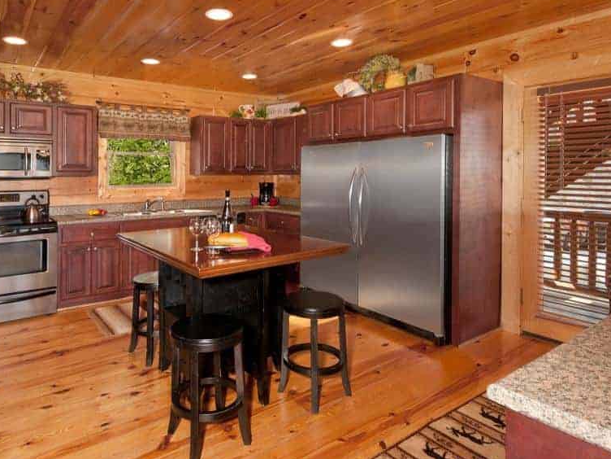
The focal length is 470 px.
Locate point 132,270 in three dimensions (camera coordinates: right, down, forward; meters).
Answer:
(-1.77, 0.42, 4.64)

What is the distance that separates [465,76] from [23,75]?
4.08 m

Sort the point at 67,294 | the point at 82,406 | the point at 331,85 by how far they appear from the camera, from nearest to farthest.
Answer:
the point at 82,406, the point at 67,294, the point at 331,85

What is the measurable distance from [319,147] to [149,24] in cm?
188

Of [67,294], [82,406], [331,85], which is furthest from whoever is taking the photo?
[331,85]

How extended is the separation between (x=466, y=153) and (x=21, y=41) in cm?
361

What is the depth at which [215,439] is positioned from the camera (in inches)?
89.7

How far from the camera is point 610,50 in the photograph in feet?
10.7

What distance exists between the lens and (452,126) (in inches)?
137

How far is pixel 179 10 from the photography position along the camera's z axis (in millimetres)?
3051

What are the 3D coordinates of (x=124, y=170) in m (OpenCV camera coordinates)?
(-2.05, -0.67, 5.15)

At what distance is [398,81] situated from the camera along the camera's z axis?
13.0 feet

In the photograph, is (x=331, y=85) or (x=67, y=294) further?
(x=331, y=85)

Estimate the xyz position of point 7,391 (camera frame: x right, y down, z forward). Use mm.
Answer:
(-1772, 964, 2656)

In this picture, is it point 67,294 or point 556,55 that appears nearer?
point 556,55

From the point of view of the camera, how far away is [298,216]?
17.0 ft

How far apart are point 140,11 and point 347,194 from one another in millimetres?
2189

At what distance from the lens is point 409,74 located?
4.09 m

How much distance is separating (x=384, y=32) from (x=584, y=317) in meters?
2.55

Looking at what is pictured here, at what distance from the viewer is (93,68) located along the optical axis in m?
4.55

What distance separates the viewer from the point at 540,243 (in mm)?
3724

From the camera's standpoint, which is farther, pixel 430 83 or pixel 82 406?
pixel 430 83

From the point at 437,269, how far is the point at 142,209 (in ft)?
10.8
